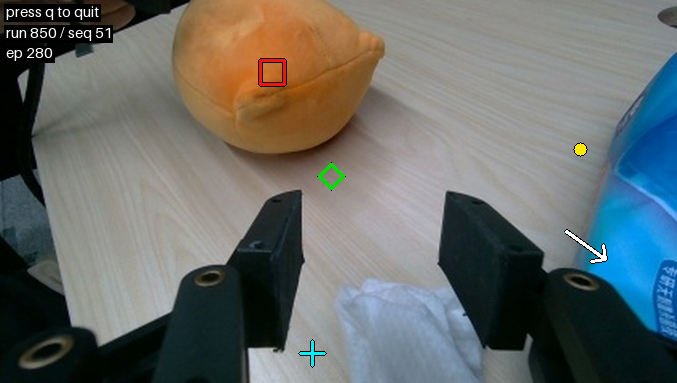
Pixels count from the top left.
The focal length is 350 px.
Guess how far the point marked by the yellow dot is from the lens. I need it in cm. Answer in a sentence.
The point marked by the yellow dot appears at a camera distance of 22.2 centimeters.

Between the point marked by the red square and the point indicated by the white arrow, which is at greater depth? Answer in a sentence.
Between the point indicated by the white arrow and the point marked by the red square, the one that lies farther from the camera is the point marked by the red square.

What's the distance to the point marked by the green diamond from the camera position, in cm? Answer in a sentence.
Relative to the camera, the point marked by the green diamond sits at a depth of 24.3 centimeters.

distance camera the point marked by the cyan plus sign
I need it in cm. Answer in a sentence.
In camera coordinates, the point marked by the cyan plus sign has a depth of 16.7 centimeters.

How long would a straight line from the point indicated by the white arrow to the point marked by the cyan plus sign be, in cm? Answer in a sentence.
The vector from the point indicated by the white arrow to the point marked by the cyan plus sign has a length of 12.9 centimeters.

